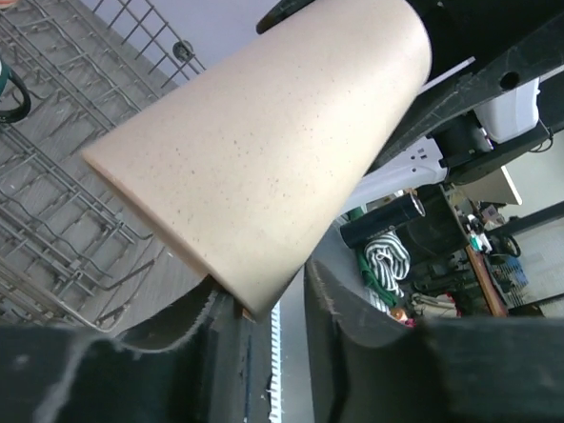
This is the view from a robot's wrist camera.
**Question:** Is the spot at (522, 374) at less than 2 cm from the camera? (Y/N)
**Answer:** N

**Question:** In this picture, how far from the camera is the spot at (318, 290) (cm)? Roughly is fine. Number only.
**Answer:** 10

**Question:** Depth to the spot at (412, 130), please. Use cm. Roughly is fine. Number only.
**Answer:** 17

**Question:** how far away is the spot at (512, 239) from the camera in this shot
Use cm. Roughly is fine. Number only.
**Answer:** 391

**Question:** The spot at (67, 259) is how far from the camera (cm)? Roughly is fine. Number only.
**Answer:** 38

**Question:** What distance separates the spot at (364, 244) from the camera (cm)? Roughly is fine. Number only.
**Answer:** 99

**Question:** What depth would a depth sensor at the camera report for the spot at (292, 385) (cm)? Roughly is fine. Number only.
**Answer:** 57

